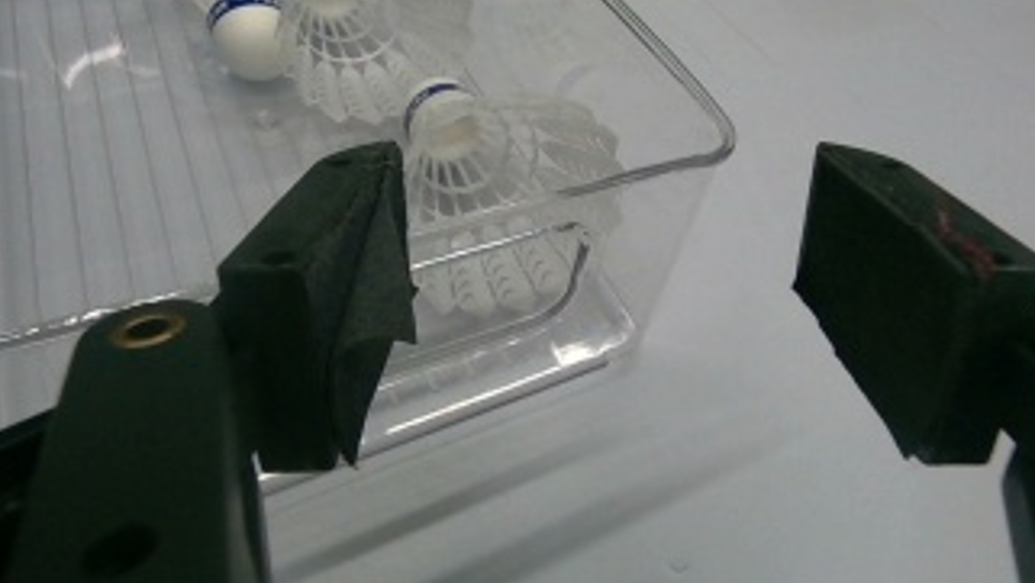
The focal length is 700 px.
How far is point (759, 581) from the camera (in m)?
0.16
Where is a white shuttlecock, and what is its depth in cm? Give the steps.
Position in the image: (378, 4)
Edges: (282, 25), (469, 25)
Span in pixels = 469 − 282 = 187 px
Physical span ≈ 6.1 cm
Depth = focal length × physical span ÷ span in pixels = 700 × 6.1 ÷ 187 = 22.8 cm
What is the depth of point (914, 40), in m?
0.36
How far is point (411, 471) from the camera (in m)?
0.16
